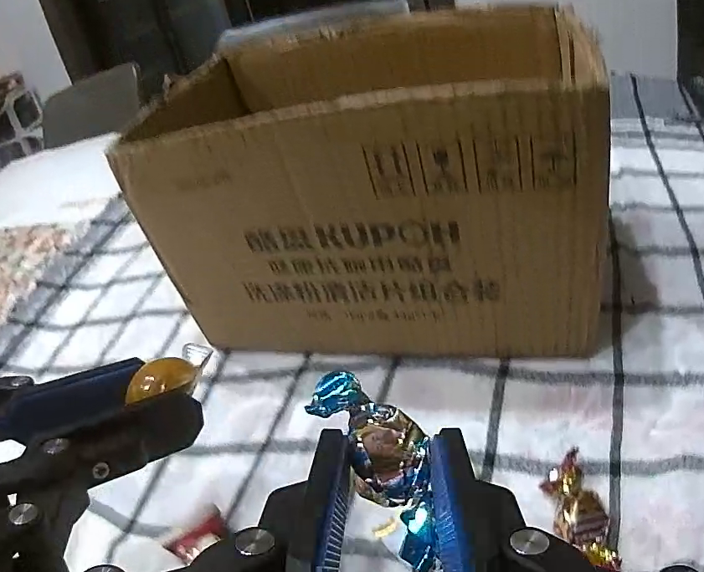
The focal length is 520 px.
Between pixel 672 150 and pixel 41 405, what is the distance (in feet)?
1.579

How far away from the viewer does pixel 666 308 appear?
0.853ft

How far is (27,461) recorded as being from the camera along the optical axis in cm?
10.3

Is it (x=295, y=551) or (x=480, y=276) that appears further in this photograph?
(x=480, y=276)

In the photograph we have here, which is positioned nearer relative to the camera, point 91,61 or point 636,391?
point 636,391

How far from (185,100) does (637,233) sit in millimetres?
310

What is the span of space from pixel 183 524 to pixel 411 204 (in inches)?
7.67

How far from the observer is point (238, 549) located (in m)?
0.076

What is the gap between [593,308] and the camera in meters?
0.226

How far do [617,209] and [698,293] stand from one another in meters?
0.100

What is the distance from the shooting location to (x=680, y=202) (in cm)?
32.8

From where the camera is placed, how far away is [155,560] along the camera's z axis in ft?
0.735

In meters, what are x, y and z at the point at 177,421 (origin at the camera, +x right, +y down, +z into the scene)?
(-0.051, 0.039, 0.141)

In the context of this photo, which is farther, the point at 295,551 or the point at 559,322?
the point at 559,322

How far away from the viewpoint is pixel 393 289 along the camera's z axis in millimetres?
249

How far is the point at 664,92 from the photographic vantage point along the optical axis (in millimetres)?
475

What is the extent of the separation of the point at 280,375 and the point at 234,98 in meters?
0.200

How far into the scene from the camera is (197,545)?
0.679 ft

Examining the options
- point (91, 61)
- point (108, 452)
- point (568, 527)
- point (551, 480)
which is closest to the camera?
point (108, 452)

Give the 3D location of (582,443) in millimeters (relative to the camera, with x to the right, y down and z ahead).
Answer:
(107, 74, 217)

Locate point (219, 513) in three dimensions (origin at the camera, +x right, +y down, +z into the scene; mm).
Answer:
(-66, 109, 228)

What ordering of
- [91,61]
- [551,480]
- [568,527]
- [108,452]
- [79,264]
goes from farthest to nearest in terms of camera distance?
1. [91,61]
2. [79,264]
3. [551,480]
4. [568,527]
5. [108,452]

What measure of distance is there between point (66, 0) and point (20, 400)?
2239 mm
